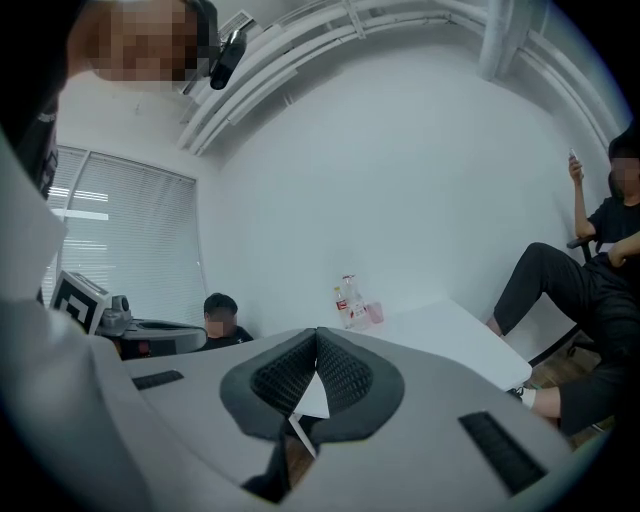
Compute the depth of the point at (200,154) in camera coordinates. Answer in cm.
130.1 cm
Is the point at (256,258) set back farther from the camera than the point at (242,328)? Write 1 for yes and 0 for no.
1
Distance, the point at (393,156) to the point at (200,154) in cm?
198.3 cm
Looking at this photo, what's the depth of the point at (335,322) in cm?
87.3 cm
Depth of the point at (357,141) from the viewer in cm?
83.0 cm
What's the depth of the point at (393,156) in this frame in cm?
74.1 cm
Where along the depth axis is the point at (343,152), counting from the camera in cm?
87.0 cm
